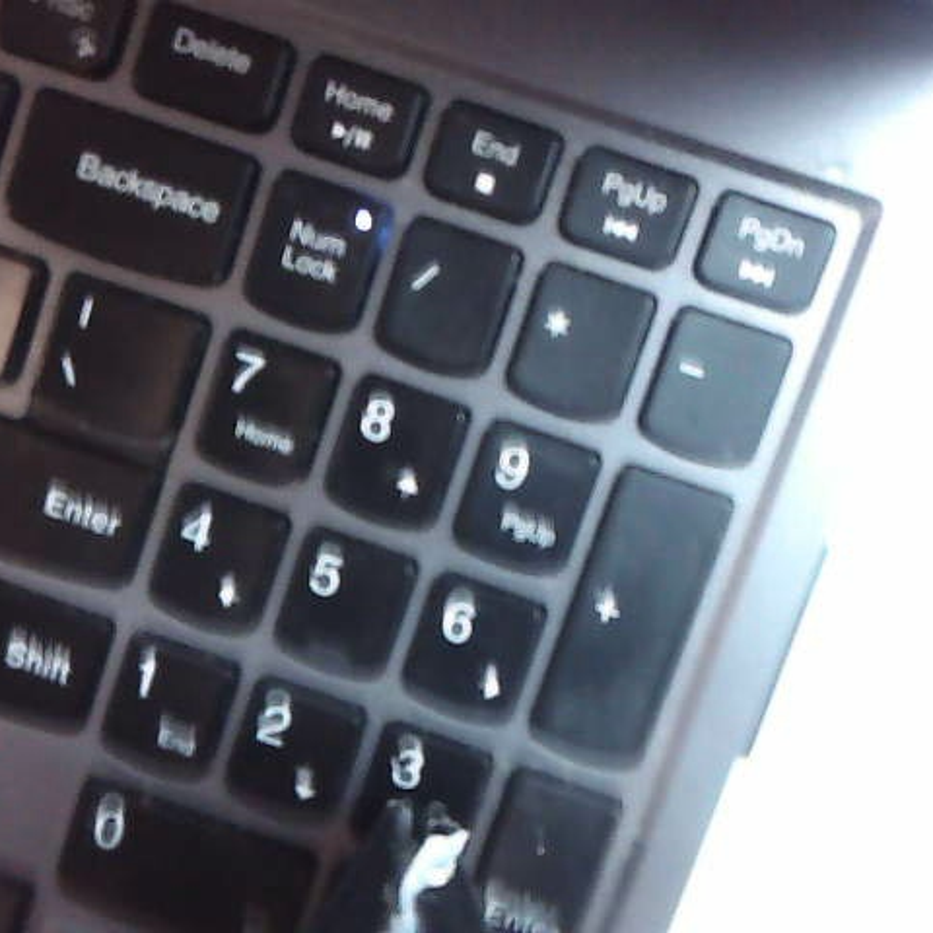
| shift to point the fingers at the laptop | Left 8 mm; up 39 mm. |
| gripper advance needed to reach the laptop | 29 mm. |
